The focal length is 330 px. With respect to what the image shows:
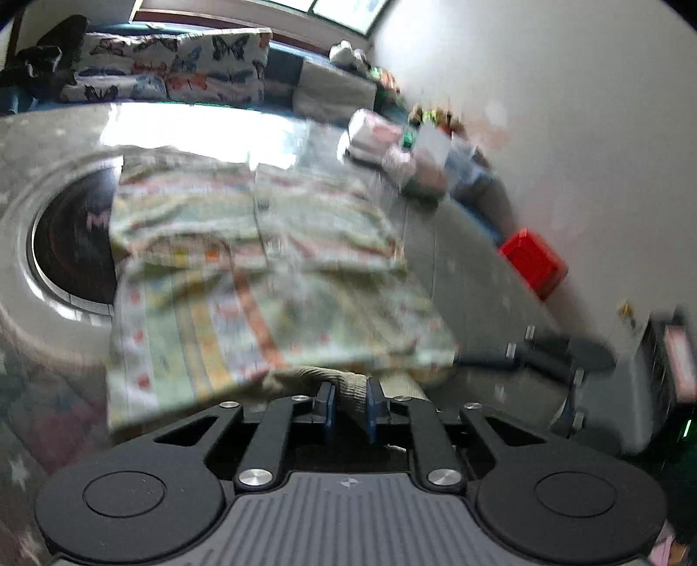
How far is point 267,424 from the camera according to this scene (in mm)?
85

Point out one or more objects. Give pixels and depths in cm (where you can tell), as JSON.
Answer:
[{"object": "pastel printed folded shirt", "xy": [262, 279], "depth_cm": 24.3}, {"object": "grey quilted star-print table", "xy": [26, 392]}]

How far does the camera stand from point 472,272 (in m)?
0.475

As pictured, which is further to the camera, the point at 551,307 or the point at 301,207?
the point at 551,307

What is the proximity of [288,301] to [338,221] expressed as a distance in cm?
17.5

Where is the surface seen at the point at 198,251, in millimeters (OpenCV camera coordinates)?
(-131, -47, 253)

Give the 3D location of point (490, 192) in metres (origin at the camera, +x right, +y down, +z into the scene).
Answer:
(0.872, -0.716, 1.806)

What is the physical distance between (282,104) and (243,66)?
0.396 meters

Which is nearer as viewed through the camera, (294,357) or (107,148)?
(294,357)

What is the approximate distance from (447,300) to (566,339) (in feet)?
0.556

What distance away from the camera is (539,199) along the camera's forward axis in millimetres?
1571

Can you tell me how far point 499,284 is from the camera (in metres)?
0.495

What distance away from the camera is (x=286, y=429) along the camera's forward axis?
0.272 feet

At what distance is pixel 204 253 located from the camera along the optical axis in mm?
256

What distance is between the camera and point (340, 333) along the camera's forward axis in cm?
24.8

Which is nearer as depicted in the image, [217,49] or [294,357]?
[294,357]

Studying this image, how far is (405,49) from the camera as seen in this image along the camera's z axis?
6.752 ft

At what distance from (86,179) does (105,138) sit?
114 mm
